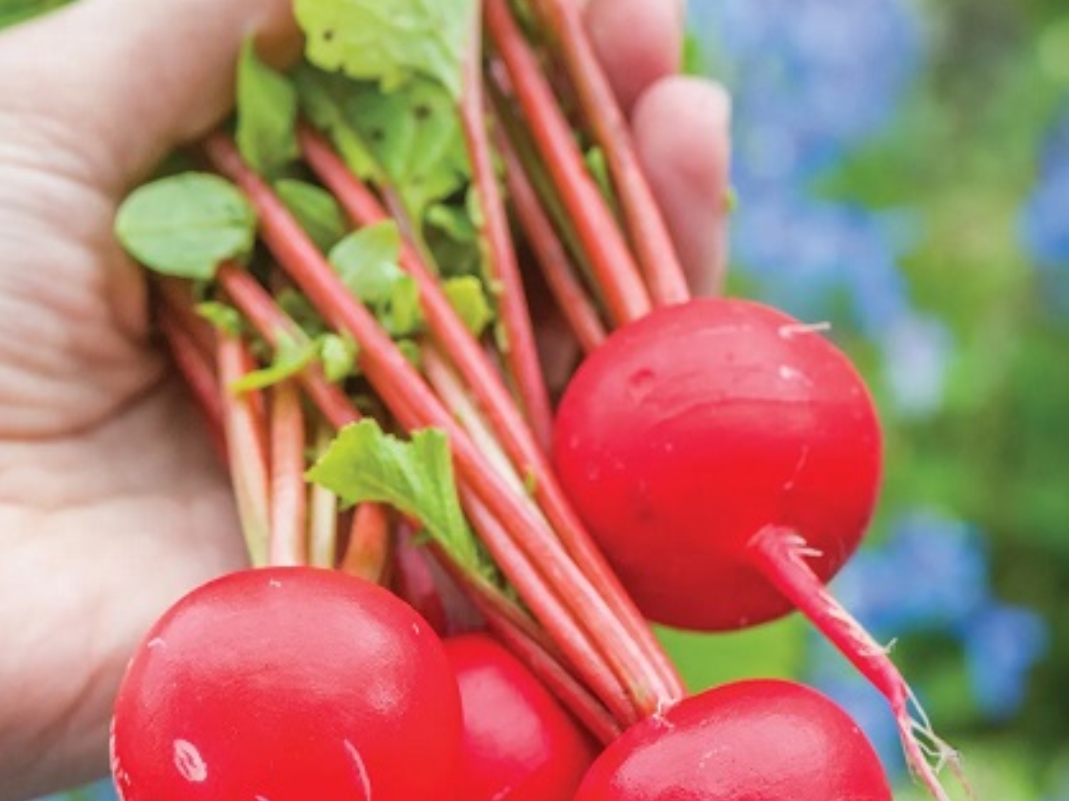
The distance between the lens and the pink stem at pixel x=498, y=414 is 32 centimetres.
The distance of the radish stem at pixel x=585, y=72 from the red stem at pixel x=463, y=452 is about 6 centimetres.
